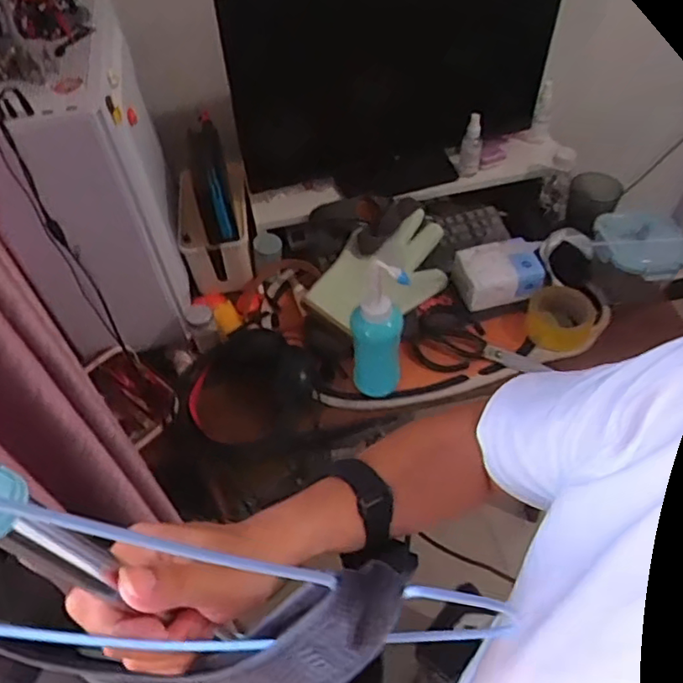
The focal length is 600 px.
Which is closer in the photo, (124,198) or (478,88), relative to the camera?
(124,198)

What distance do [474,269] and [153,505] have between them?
594 mm

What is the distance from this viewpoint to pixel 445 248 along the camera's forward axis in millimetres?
1081

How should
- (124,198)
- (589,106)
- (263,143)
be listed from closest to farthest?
1. (124,198)
2. (589,106)
3. (263,143)

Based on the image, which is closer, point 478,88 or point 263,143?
point 478,88

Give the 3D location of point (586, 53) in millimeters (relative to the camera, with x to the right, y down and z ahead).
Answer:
(420, -493, 1027)

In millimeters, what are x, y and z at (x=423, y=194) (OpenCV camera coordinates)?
(150, -269, 1099)

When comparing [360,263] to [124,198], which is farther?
[360,263]

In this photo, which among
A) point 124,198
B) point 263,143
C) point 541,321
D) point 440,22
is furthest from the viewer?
point 263,143

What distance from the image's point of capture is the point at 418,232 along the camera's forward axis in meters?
1.062

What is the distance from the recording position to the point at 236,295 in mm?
1082

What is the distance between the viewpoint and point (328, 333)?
3.261ft

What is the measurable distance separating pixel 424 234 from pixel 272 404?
408 millimetres

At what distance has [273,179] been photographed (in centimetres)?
143.4

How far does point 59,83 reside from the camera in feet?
2.365

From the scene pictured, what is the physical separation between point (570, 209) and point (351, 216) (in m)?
0.424

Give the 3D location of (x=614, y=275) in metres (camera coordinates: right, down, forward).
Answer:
(0.475, -0.115, 1.045)

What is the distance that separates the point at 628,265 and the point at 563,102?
1.212ft

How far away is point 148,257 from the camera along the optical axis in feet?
2.793

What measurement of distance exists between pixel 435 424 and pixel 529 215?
817 millimetres

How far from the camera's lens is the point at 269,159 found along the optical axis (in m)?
1.362

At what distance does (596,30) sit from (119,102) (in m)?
0.781

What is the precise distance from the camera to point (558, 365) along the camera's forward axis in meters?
0.951
